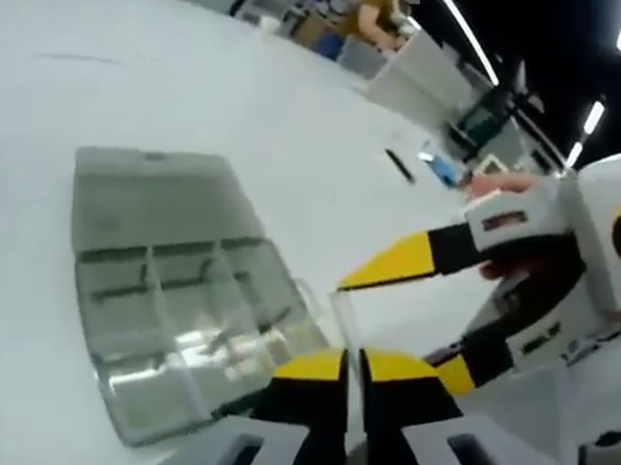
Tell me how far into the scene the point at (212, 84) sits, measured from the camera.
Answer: 45.2 centimeters
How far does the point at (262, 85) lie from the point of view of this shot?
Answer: 56.3 centimeters
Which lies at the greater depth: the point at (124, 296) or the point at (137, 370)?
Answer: the point at (124, 296)
